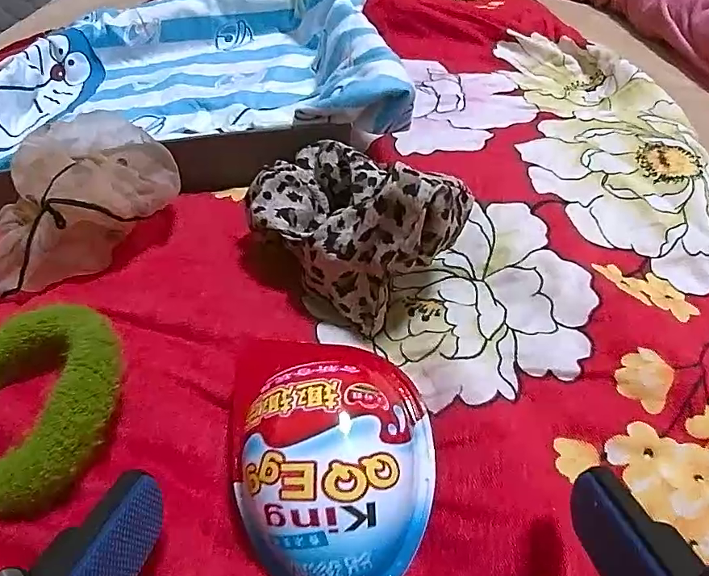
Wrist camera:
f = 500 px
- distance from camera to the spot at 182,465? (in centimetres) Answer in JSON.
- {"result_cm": 14}
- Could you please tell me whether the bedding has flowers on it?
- Yes, the bedding has a floral pattern.
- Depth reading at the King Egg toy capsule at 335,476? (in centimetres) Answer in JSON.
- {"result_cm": 10}
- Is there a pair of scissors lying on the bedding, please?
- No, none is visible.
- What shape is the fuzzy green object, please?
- It appears to be a curved ring or loop, partly cut off by the edge of the photo.
